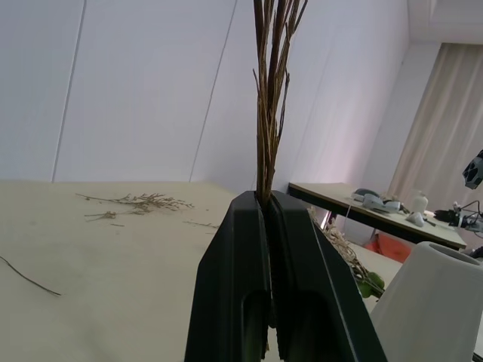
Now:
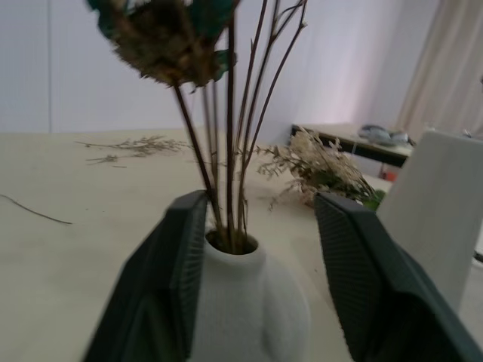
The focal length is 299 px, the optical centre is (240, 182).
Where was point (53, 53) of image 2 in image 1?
[69, 109]
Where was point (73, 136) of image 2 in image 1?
[75, 186]
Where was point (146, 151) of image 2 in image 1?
[144, 208]
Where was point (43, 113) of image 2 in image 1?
[49, 163]
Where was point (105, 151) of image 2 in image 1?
[104, 206]
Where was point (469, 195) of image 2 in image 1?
[461, 316]
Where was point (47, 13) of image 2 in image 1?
[70, 75]
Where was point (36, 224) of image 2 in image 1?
[26, 293]
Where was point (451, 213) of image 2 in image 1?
[445, 332]
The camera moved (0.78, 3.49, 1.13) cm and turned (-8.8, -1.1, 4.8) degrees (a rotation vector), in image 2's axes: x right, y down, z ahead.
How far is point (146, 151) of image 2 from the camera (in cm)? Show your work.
Match in image 1: (144, 208)
Lens distortion: small
With the camera's turn undone = (144, 208) rotated by (8.8, 1.1, -4.8) degrees = (151, 170)
Disparity in y = 170 - 151 = 19 px
Pixels from centre = 170 - 182 = -12 px
Depth = (focal length * move down - pixels from centre * move ahead) / disparity = (299 * 3.49 - (-12) * 1.13) / 19 = (1043.51 - (-13.56)) / 19 = 1057.07 / 19 = 55.6 cm
